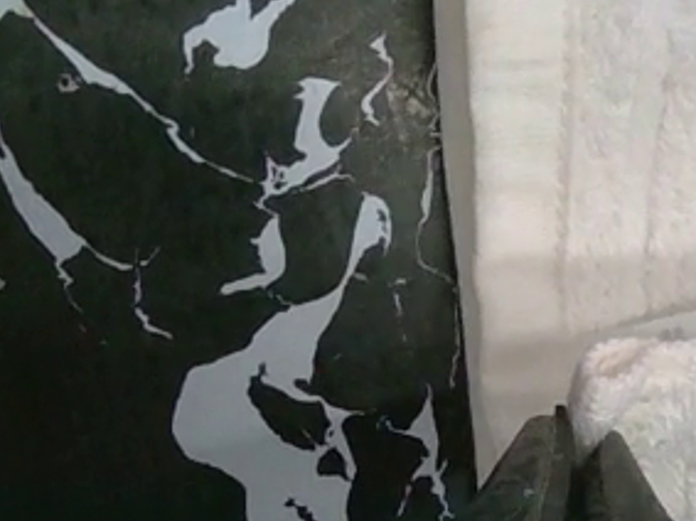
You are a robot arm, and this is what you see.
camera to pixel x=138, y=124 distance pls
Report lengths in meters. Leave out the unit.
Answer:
0.167
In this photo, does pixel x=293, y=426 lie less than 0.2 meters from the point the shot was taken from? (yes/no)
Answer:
yes
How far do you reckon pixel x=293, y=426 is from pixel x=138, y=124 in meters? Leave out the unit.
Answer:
0.051
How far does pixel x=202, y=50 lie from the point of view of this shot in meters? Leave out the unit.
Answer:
0.167
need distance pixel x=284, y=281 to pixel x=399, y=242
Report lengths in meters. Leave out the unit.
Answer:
0.019
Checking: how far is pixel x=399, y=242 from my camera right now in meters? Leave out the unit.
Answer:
0.171
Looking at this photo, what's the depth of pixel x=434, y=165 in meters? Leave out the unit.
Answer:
0.170
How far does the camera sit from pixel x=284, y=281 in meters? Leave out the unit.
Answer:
0.170
